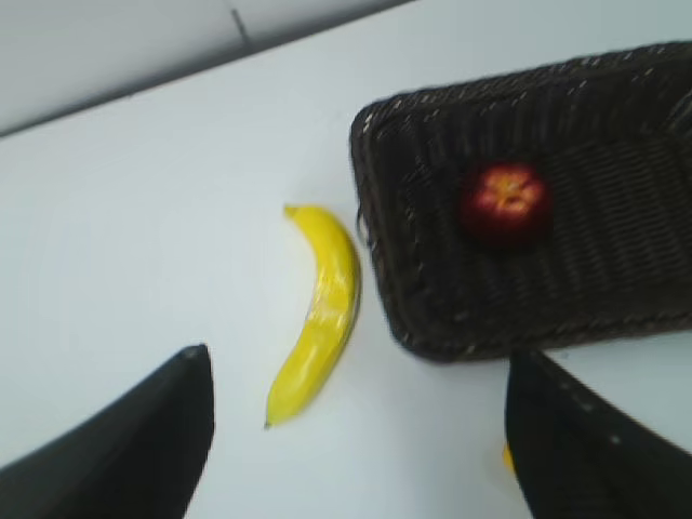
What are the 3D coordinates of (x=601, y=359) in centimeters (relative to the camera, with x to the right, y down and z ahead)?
(22.4, 10.3, 47.0)

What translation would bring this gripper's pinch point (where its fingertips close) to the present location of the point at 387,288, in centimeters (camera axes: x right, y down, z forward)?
(2.8, 0.2, 26.4)

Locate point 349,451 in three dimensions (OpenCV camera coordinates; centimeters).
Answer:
(0.3, 17.7, 45.1)

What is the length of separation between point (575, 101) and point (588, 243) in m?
0.127

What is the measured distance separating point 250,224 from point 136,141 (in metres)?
0.150

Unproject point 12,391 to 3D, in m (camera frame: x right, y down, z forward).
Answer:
(-0.296, 0.133, 0.476)

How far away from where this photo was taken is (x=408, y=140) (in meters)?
0.469

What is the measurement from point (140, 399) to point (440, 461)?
15.91 inches

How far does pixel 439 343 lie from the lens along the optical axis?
0.378m

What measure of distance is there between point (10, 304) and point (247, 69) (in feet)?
1.058

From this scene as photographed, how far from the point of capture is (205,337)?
0.482 m

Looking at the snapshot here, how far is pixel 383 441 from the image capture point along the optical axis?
17.82 inches

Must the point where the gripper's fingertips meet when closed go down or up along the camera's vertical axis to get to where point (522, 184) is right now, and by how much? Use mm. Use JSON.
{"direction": "up", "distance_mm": 80}

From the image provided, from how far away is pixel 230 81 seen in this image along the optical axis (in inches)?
21.91

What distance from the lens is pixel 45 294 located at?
1.639 ft

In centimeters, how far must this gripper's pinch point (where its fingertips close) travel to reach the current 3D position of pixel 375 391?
35.8

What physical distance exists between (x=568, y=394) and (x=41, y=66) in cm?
60.8

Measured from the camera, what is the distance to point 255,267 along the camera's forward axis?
49.8cm

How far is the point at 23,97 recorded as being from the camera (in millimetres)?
570

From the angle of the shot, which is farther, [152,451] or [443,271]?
[443,271]

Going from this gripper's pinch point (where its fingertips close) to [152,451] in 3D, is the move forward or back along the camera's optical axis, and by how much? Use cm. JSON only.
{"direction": "back", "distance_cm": 3.1}

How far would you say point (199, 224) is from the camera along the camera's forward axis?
1.682ft

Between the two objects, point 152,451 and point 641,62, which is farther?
point 641,62

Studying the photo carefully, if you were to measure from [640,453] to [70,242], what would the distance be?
53.3 cm
